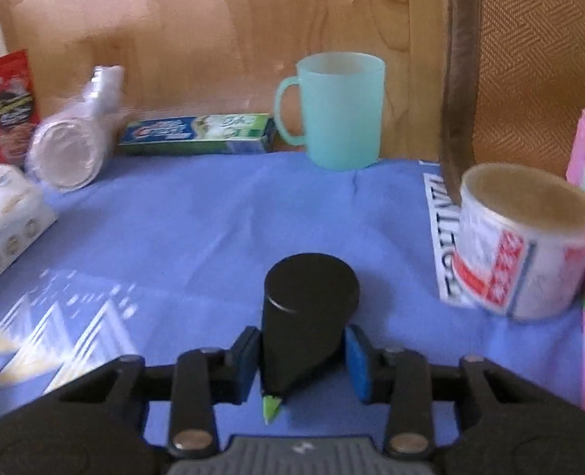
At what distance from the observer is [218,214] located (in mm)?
278

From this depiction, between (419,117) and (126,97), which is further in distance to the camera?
(126,97)

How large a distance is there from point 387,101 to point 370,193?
155 mm

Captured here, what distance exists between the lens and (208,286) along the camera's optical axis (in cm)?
20.9

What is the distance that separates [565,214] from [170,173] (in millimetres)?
340

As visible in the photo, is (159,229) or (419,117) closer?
(159,229)

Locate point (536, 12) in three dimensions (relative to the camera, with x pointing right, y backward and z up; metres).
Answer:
(0.238, -0.251, 0.225)

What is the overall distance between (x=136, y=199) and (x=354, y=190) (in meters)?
0.196

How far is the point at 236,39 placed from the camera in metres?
0.387

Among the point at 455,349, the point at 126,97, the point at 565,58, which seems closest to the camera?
the point at 455,349

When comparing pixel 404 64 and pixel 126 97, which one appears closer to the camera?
pixel 404 64

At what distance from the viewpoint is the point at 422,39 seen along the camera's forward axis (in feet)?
1.094

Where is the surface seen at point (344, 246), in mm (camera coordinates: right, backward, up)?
(32, -228, -5)

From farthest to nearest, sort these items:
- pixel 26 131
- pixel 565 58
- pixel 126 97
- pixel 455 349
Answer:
pixel 126 97 → pixel 26 131 → pixel 565 58 → pixel 455 349

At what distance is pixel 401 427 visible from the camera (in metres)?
0.060

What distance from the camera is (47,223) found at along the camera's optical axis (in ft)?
0.944

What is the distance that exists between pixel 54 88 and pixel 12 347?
1.635 ft

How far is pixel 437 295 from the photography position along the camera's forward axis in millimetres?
183

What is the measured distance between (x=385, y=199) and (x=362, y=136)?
0.082 metres

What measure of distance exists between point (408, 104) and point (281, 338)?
0.324 meters

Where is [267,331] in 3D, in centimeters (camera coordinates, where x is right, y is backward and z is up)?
(-1.0, -14.2, -3.7)

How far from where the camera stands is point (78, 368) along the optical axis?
162 mm

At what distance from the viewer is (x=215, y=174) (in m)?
0.343
